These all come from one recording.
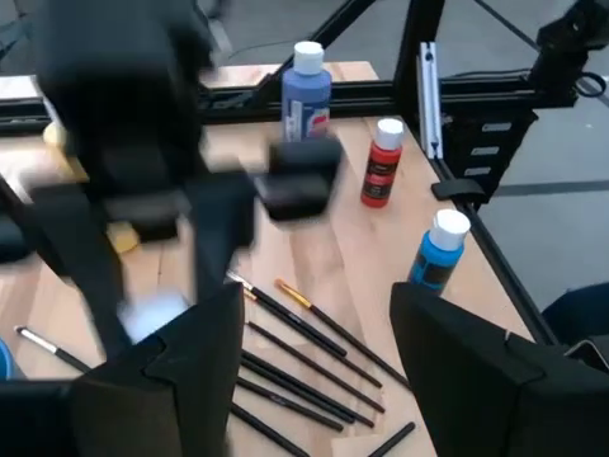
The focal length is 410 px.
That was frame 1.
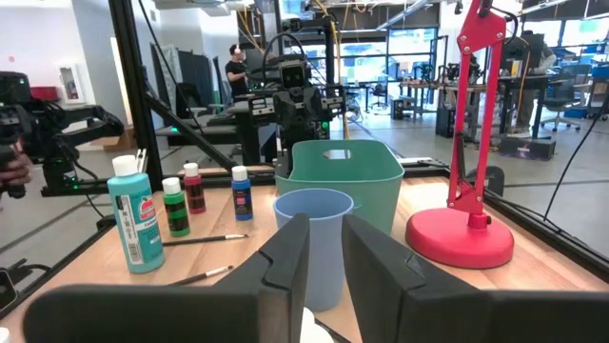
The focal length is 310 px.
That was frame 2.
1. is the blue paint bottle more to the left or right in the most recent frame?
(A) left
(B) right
A
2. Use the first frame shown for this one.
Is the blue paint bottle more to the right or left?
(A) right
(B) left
A
